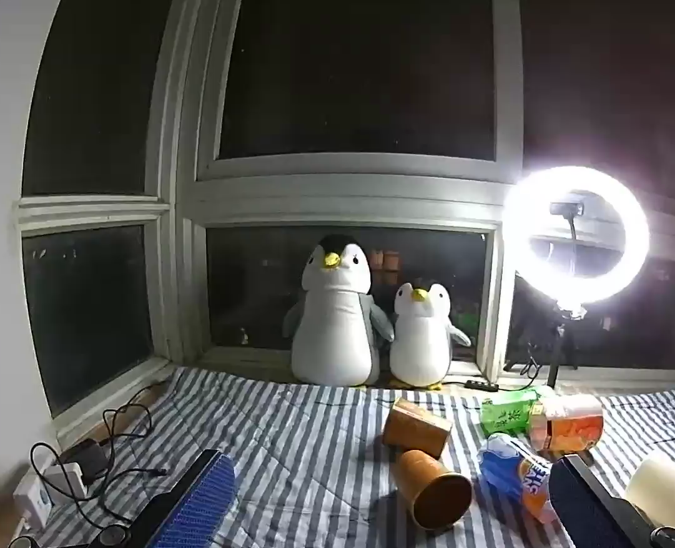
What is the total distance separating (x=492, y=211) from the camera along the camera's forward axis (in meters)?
0.71

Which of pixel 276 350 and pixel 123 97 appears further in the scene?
pixel 276 350

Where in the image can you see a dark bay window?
(353, 40)

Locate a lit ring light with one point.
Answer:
[516, 215]

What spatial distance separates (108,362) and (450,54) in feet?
3.16

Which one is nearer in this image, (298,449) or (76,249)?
(298,449)

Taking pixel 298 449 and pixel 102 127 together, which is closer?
pixel 298 449

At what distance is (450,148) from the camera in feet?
2.44

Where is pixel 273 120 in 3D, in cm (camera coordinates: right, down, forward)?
(-14.9, -34.2, 80.3)

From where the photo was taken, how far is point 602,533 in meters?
0.06

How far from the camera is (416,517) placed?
342 millimetres

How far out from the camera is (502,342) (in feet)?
2.49

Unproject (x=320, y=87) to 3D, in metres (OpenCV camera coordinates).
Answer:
(-0.050, -0.412, 0.776)

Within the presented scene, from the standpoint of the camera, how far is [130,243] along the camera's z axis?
2.537ft

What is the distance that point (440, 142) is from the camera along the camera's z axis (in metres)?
0.74

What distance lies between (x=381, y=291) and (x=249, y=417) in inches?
15.02

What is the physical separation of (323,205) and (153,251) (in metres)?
0.40

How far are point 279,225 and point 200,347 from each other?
0.36 meters

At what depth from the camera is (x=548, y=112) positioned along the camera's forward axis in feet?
2.30
